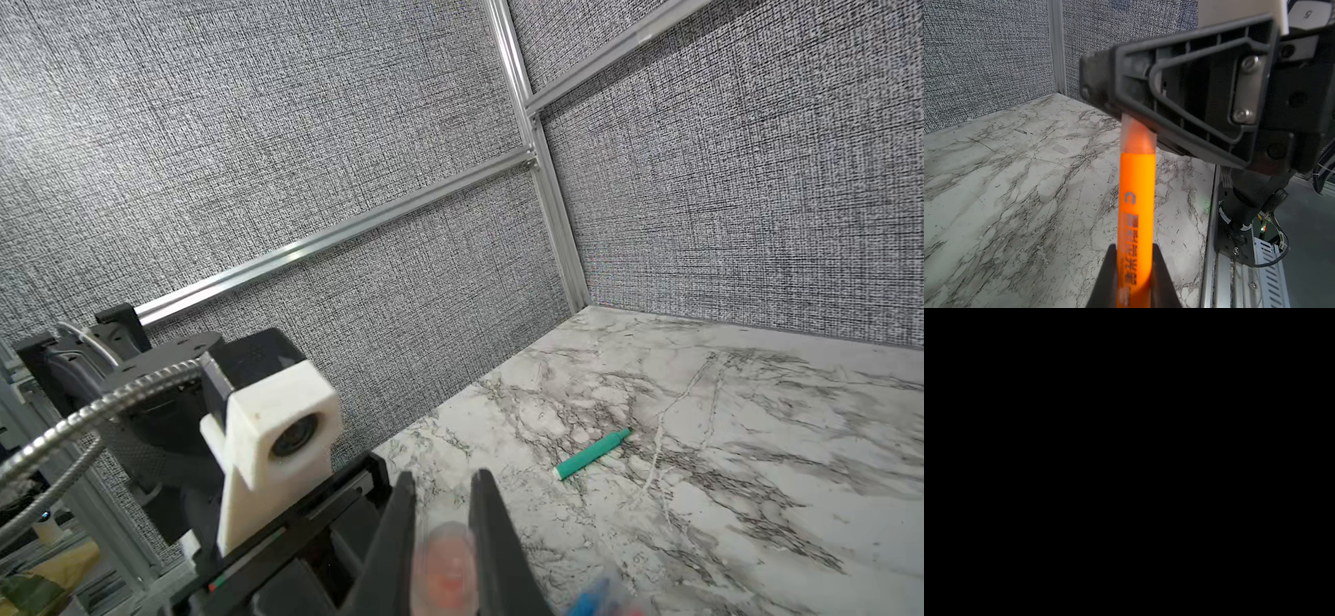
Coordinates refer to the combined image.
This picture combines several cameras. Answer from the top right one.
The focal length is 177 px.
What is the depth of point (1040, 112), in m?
0.63
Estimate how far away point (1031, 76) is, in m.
0.70
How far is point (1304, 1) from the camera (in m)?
0.13
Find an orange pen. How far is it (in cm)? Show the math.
Position in the image: (1136, 208)
Endpoints: (1118, 211), (1154, 212)
Span in pixels = √((1154 - 1118)² + (212 - 211)²) = 36 px
True span ≈ 1.5 cm
Depth = focal length × true span / span in pixels = 177 × 1.5 / 36 = 7.4 cm
